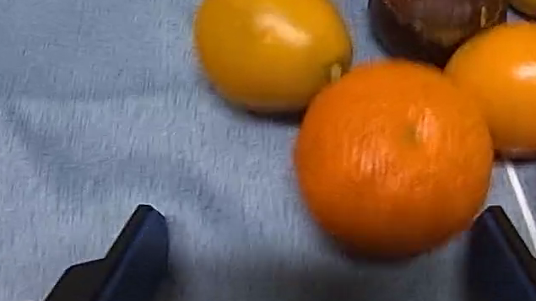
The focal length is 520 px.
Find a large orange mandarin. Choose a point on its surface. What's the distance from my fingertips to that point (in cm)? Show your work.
Where the fingertips would meet: at (318, 219), depth ≈ 13.1 cm
Large orange mandarin: at (395, 158), depth ≈ 9.8 cm
Ahead = object depth - fingertip depth = 9.8 - 13.1 = -3.3 cm
Right of the fingertips ≈ 1.5 cm
Down from the fingertips ≈ -2.0 cm
Straight-line distance = √(ahead² + right² + down²) = √((-3.3)² + 1.5² + (-2.0)²) = 4.1 cm
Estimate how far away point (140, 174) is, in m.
0.126
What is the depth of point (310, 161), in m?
0.106
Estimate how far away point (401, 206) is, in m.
0.098
